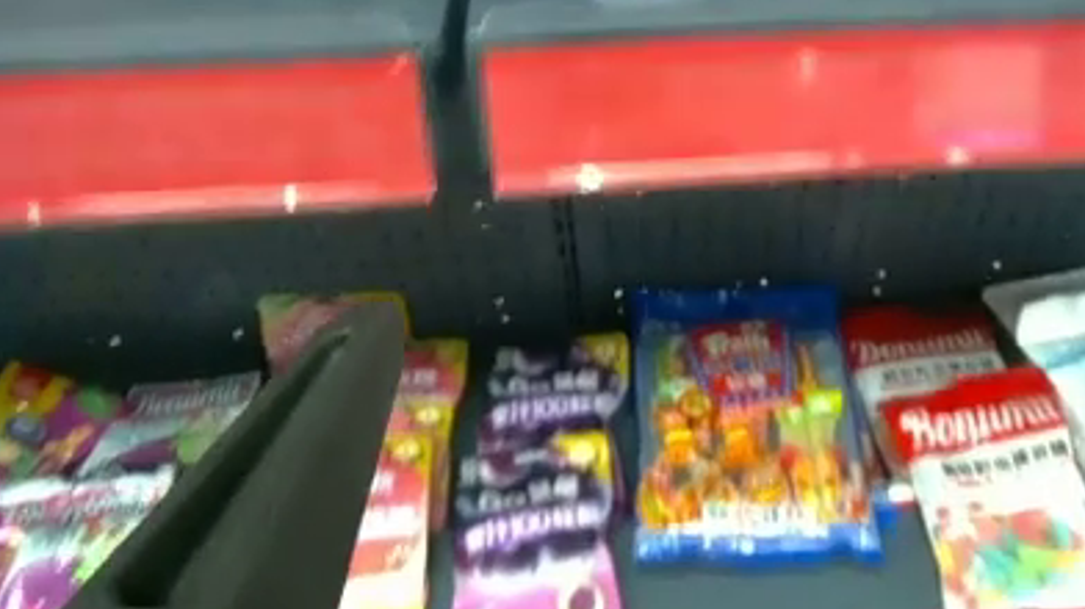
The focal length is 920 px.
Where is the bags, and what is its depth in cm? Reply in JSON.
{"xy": [748, 455], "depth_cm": 61.5}
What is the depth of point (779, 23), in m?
0.26
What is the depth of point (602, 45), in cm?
25.7
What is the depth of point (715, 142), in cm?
26.8
